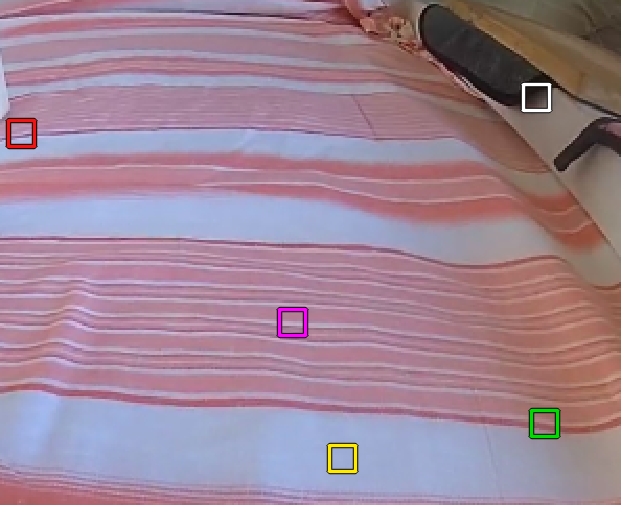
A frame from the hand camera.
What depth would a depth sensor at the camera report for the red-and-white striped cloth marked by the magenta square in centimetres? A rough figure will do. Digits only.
18
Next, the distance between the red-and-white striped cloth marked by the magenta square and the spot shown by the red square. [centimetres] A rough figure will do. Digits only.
22
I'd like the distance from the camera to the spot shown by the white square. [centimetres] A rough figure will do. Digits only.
32
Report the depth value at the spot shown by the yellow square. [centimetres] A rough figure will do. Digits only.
13
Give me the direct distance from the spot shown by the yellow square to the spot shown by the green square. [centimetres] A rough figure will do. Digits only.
7
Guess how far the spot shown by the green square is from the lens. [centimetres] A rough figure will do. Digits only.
15
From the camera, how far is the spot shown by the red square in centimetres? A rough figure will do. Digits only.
28
